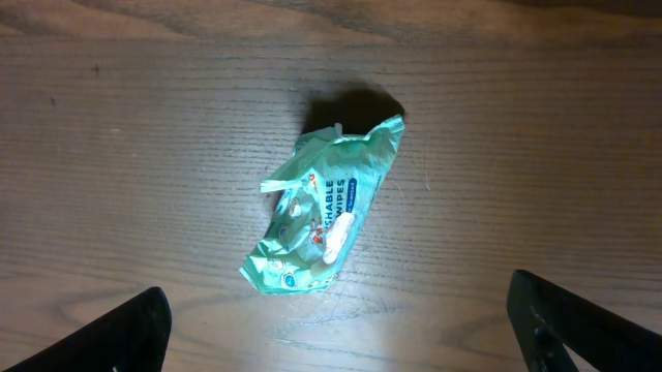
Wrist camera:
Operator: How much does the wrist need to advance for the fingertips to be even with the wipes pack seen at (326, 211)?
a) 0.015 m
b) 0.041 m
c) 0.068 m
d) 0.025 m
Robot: c
